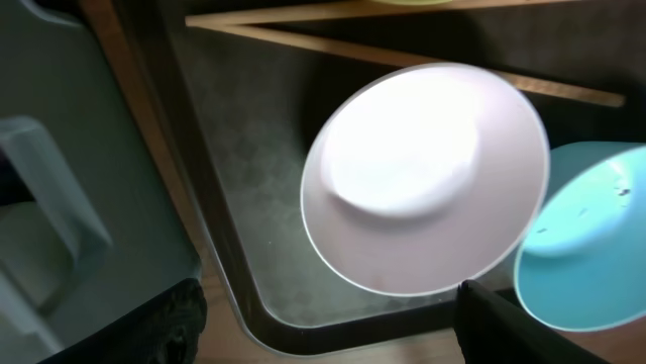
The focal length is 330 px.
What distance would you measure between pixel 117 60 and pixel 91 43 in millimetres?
12

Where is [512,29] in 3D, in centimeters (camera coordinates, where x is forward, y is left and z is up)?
(17.4, -10.0, 8.2)

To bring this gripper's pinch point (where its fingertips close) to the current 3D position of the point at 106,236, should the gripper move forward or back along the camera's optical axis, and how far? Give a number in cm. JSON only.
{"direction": "forward", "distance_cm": 4.6}

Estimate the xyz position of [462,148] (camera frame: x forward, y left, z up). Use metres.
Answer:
(0.193, -0.081, 0.020)

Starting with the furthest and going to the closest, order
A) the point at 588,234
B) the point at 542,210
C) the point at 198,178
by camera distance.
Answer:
the point at 588,234 > the point at 198,178 > the point at 542,210

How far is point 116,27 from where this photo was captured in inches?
6.22

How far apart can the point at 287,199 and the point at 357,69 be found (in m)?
0.085

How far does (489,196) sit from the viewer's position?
0.615 ft

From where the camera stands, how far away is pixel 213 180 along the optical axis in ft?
0.624

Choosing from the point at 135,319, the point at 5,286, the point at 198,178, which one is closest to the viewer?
the point at 135,319

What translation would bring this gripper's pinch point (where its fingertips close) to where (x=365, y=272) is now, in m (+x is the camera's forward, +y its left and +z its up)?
(0.082, -0.023, -0.015)

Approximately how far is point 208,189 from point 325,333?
0.451 ft

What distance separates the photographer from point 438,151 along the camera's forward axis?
0.635 feet

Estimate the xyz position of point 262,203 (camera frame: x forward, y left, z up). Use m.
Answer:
(0.200, 0.038, -0.013)

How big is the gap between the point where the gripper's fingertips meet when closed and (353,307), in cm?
15.6

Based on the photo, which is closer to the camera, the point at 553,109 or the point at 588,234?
the point at 553,109

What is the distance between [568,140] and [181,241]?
24.6 cm

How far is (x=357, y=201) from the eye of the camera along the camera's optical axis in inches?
7.97

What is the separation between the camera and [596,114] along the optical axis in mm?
196

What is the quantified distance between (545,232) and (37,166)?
0.282 meters

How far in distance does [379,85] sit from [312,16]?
0.056 meters

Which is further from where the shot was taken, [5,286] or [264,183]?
[264,183]

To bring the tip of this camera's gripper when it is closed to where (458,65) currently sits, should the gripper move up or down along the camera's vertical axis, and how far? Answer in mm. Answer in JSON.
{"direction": "up", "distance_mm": 81}

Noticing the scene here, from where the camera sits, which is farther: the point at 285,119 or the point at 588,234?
the point at 588,234

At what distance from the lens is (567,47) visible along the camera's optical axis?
18.0 cm

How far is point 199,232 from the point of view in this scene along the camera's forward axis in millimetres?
201

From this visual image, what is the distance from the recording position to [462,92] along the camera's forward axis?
6.34 inches
